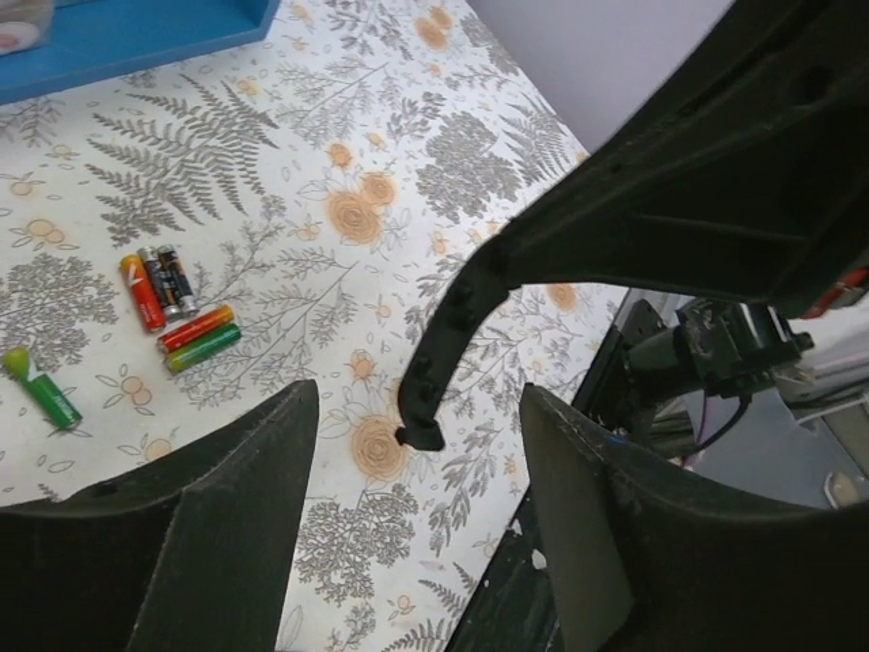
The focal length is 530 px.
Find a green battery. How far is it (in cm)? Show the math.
Location: (200, 349)
Edges: (167, 366), (240, 330)
Apparent size = √((240 - 167)² + (366 - 330)²) = 81 px
True size ≈ 4.3 cm
Distance from the camera = focal length × true size / apparent size = 530 × 4.3 / 81 = 28.1 cm
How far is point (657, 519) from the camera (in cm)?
6.4
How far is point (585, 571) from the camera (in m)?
0.092
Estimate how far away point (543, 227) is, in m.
0.142
